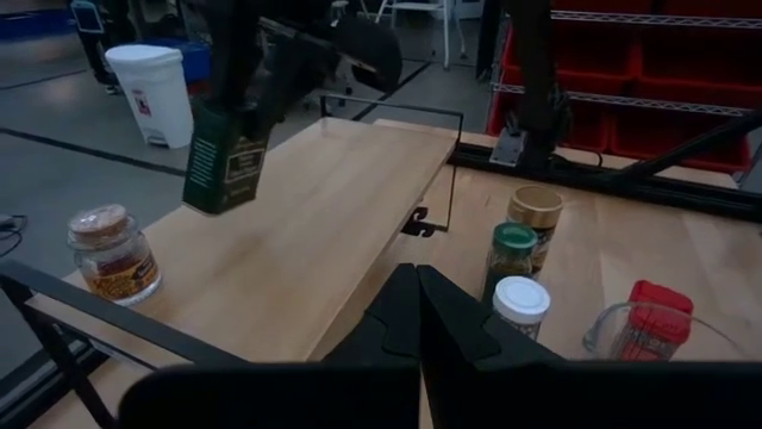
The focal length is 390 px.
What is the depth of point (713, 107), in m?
1.709
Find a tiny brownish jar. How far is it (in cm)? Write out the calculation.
Location: (114, 261)
Edges: (90, 210), (136, 302)
Size in pixels = sqrt((136 - 90)**2 + (302 - 210)**2) = 103 px
Real size ~ 6.6 cm
Distance = focal length * real size / size in pixels = 390 * 6.6 / 103 = 25.0 cm
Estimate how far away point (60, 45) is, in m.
4.541
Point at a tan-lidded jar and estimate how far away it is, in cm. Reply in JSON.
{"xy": [536, 206], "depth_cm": 43.8}
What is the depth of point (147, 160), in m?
2.476
